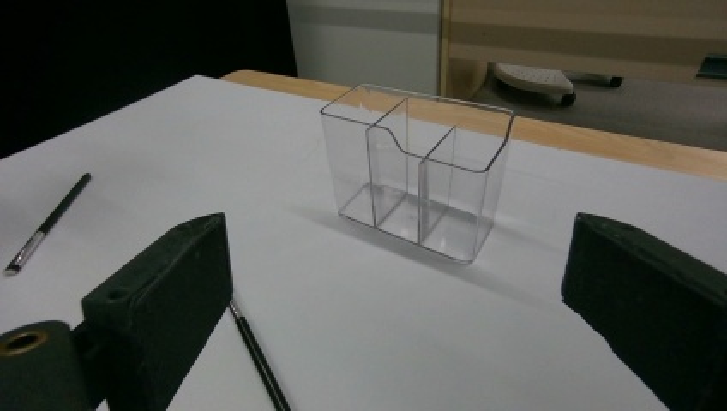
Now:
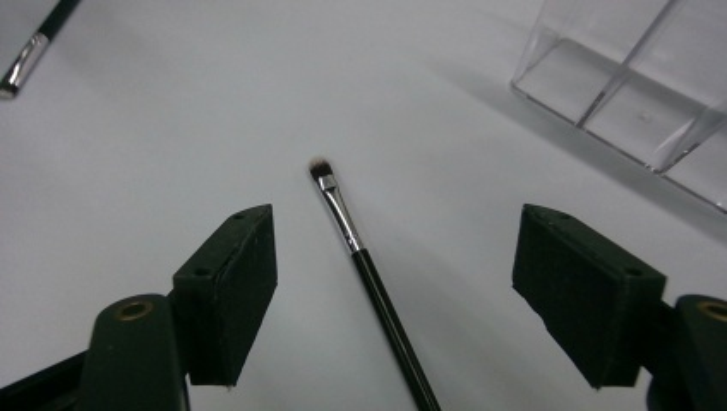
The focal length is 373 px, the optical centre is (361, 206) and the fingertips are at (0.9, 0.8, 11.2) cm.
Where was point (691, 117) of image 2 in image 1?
[434, 212]
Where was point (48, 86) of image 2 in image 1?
[41, 262]
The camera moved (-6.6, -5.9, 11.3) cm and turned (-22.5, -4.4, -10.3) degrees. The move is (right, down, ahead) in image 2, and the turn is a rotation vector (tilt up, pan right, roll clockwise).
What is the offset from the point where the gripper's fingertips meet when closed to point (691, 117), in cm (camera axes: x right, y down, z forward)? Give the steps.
Same point in image 1: (434, 212)
Lens distortion: small
Corrected for the turn = (434, 212) rotated by (22.5, 4.4, 10.3) degrees = (482, 75)
Disparity in x = 482 − 691 = -209 px
Pixels from centre = 482 − 361 = 121 px
Depth = (focal length × move right − pixels from centre × move ahead) ÷ disparity = (373 × (-6.6) − 121 × 11.3) ÷ (-209) = (-2461.8 − 1367.3) ÷ (-209) = -3829.1 ÷ (-209) = 18.3 cm
Right of the camera ≈ 16.4 cm
Down from the camera ≈ -4.4 cm
From the fingertips = (right, down, depth) − fingertips = (16.4, -4.4, 18.3) − (0.9, 0.8, 11.2) = (15.5, -5.2, 7.1) cm
If I closed now, would that point be between the fingertips? no
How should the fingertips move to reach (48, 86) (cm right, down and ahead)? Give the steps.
Same point in image 1: (41, 262)
Lens distortion: small
Corrected for the turn = (41, 262) rotated by (22.5, 4.4, 10.3) degrees = (82, 59)
Disparity in x = 82 − 48 = 34 px
Pixels from centre = 82 − 361 = -279 px
Depth = (focal length × move right − pixels from centre × move ahead) ÷ disparity = (373 × (-6.6) − (-279) × 11.3) ÷ 34 = (-2461.8 − (-3152.7)) ÷ 34 = 690.9 ÷ 34 = 20.3 cm
Right of the camera ≈ -17.2 cm
Down from the camera ≈ -6.6 cm
From the fingertips = (right, down, depth) − fingertips = (-17.2, -6.6, 20.3) − (0.9, 0.8, 11.2) = (-18.1, -7.4, 9.1) cm
If I closed now, would that point be between the fingertips? no
